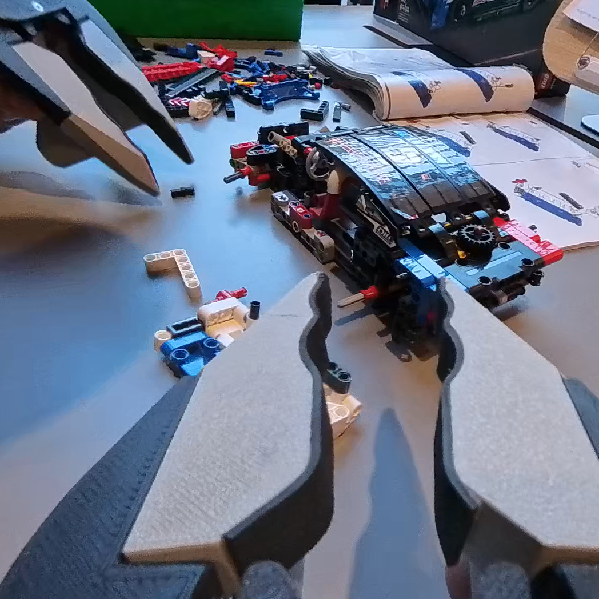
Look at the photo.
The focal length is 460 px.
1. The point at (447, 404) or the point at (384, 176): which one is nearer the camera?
The point at (447, 404).
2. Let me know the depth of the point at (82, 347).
249 mm.
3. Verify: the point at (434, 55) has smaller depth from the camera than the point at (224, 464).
No.
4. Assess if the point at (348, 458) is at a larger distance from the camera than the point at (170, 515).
Yes.
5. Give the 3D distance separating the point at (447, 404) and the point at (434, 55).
731 mm.
